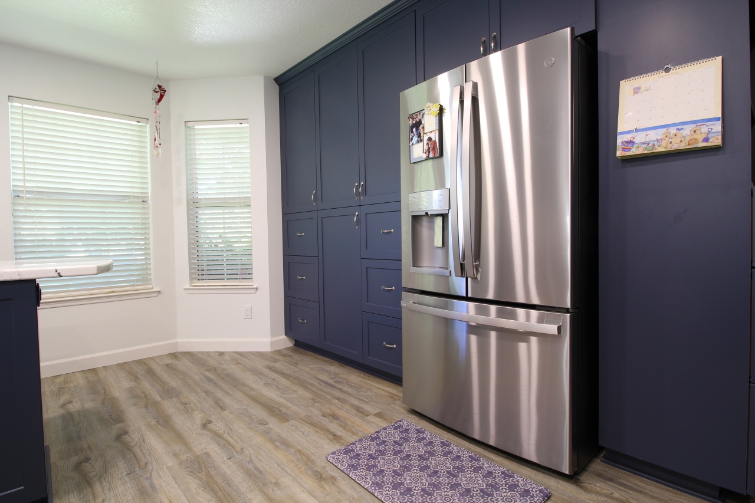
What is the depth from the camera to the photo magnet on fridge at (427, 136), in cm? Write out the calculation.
Opposite edges: (428, 102), (430, 158)
Actual size across the line of sight ≈ 27.6 cm
Size in the image = sqrt((430 - 428)^2 + (158 - 102)^2) = 56 px
Focal length ≈ 380 px
Distance from the camera = focal length * actual size / size in the image = 380 * 27.6 / 56 = 187.3 cm
